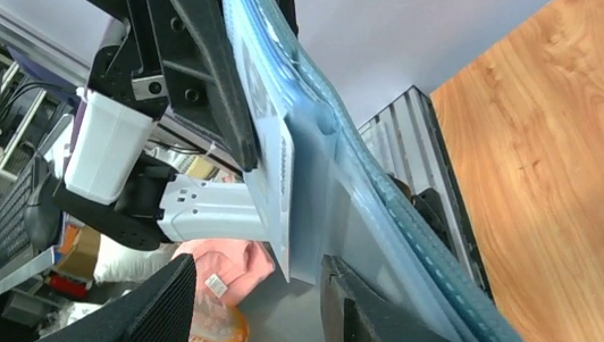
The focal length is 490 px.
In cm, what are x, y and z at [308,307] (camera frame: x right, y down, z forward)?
(0.8, 19.4, 68.4)

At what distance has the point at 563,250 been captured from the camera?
1.481 feet

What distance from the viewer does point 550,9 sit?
0.62 m

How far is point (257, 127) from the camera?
0.482 feet

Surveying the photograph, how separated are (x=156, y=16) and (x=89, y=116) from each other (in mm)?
220

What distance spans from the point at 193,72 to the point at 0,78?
0.48m

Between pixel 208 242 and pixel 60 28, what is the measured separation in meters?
0.39

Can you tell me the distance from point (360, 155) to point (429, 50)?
0.66 metres

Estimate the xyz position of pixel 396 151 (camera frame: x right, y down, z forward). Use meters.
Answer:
(0.136, -0.027, 0.715)

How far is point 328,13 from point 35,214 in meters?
0.46

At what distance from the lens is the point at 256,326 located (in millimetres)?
758

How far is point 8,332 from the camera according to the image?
371.8cm

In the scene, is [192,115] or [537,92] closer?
[192,115]

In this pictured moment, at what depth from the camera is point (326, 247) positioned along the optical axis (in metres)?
0.14

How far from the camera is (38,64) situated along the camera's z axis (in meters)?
0.69

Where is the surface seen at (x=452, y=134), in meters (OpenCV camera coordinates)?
(0.193, -0.046, 0.644)

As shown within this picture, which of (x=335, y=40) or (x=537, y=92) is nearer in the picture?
(x=537, y=92)

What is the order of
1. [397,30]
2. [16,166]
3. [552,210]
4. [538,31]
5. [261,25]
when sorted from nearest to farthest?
[261,25] < [552,210] < [538,31] < [397,30] < [16,166]

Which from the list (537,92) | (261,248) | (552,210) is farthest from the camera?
(261,248)

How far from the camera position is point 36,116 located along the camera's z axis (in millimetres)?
4125

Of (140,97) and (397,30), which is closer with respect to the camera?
(140,97)

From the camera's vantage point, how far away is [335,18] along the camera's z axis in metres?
0.68

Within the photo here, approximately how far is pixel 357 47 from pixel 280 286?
0.38 metres
